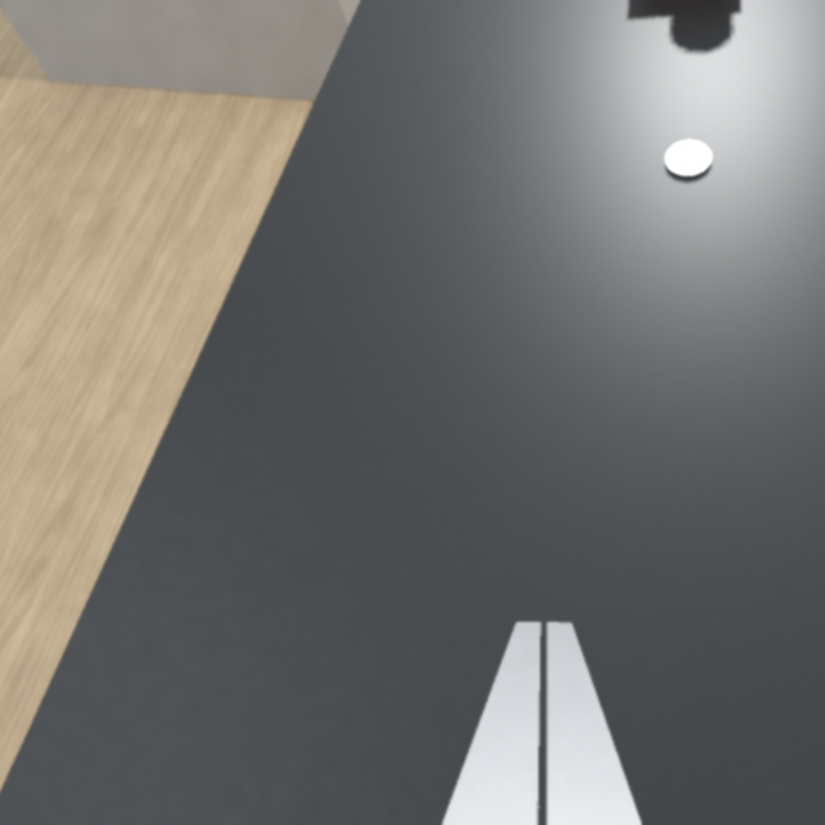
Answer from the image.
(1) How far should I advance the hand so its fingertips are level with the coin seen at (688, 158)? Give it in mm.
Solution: 284
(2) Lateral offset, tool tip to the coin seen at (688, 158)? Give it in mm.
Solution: right: 55
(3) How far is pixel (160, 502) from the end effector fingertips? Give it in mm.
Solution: 250
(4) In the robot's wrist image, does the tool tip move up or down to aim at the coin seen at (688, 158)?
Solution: up
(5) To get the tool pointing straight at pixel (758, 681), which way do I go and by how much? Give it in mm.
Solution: right: 62, down: 93
